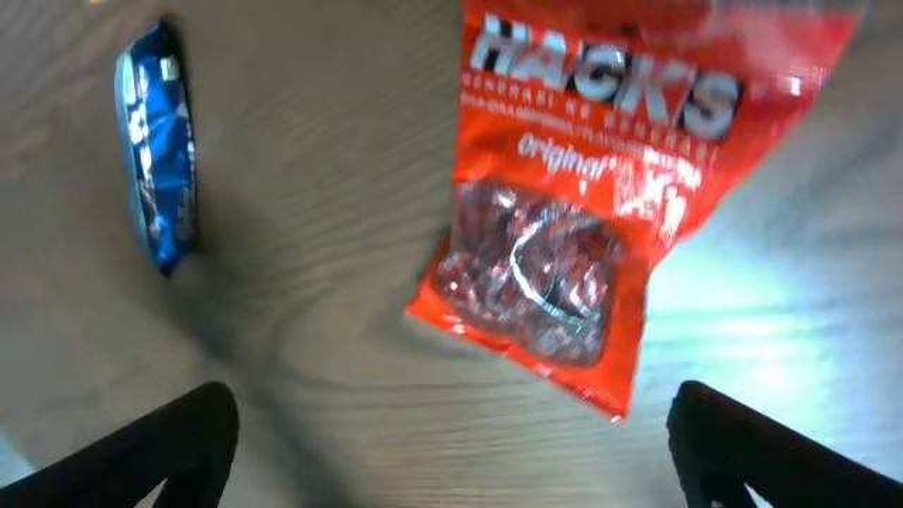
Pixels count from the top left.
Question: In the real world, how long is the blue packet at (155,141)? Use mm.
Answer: ~138 mm

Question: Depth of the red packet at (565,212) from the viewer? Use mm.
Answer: ~166 mm

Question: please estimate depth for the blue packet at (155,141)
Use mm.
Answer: ~255 mm

